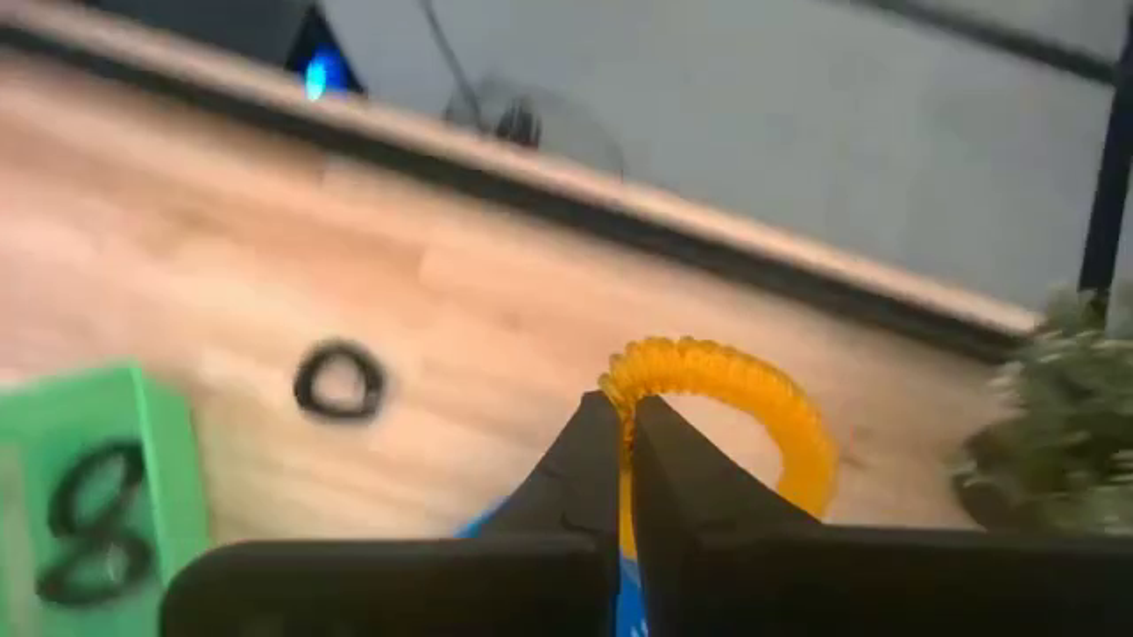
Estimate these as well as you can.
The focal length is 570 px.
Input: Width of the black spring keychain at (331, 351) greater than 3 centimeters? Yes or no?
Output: yes
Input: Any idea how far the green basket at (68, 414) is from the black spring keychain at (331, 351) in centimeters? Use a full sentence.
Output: The distance of the green basket at (68, 414) from the black spring keychain at (331, 351) is about 14.5 centimeters.
